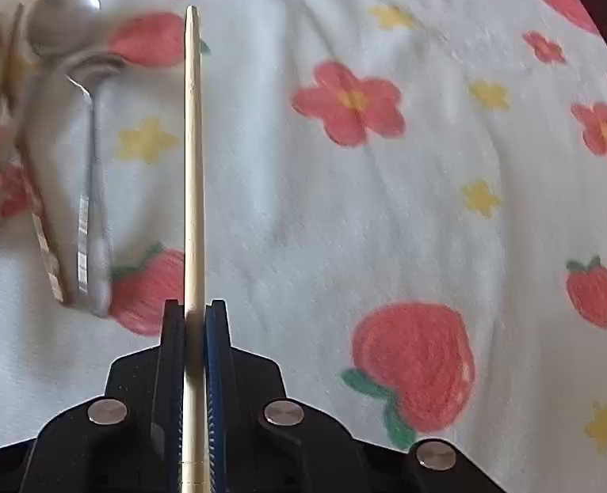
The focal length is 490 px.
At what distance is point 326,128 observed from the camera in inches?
8.58

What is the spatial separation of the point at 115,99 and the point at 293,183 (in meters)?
0.09

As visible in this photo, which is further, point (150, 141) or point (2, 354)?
point (150, 141)

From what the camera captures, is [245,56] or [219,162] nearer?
[219,162]

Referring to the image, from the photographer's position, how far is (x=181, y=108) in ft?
0.69

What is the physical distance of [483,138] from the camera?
23.3 cm

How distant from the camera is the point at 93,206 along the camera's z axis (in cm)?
17.9

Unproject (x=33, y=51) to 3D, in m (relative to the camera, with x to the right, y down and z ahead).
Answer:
(-0.139, -0.103, 0.213)

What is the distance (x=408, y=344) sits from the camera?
0.573 feet

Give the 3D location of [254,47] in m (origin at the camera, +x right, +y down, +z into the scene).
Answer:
(-0.023, -0.103, 0.238)

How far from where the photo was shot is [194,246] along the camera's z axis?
14.1 centimetres

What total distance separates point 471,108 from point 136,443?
0.756ft

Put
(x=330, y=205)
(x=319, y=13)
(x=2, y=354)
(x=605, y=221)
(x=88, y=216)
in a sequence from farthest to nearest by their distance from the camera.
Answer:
(x=319, y=13)
(x=605, y=221)
(x=330, y=205)
(x=88, y=216)
(x=2, y=354)

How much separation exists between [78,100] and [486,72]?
225 millimetres

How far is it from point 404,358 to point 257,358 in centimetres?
8.5

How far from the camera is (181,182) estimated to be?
192 millimetres

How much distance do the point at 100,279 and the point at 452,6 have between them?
0.912ft

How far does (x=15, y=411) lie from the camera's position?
13.7cm

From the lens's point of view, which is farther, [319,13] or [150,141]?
[319,13]

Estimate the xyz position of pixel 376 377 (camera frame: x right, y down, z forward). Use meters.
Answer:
(0.027, 0.046, 0.167)

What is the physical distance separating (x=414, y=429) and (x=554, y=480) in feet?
0.22

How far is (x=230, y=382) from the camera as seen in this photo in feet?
0.30

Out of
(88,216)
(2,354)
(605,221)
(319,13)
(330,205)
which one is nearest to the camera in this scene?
(2,354)
